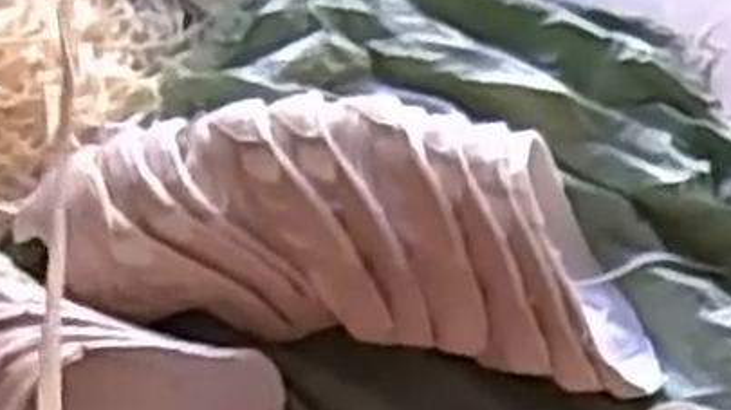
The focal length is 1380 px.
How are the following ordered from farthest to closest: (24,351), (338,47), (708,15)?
(708,15) → (338,47) → (24,351)

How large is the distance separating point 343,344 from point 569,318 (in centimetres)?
17.1

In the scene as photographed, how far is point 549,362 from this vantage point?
100.4 cm

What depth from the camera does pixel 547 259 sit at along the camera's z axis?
3.215ft

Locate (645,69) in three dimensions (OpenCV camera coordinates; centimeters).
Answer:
(24.4, -11.8, 118.7)

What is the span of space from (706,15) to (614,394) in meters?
0.47

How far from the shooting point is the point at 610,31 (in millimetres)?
1224

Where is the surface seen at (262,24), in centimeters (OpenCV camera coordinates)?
(-8.9, -15.6, 120.0)

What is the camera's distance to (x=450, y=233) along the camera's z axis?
983mm

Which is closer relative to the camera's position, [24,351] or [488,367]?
[24,351]

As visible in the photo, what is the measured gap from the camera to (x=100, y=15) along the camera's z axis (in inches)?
49.08

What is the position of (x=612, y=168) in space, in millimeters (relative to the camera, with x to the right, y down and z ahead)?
(200, -29, 1105)

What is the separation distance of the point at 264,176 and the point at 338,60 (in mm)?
192

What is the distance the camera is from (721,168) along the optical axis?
1134 mm

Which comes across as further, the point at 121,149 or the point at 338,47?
the point at 338,47

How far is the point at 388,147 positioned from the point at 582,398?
0.23m

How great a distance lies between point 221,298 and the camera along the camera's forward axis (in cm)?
102.6

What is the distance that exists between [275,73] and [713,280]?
0.39 metres

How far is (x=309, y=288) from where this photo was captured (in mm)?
1016

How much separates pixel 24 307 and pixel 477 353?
0.32 meters

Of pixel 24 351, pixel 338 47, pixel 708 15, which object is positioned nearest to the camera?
pixel 24 351

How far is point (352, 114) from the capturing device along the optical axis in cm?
102.8
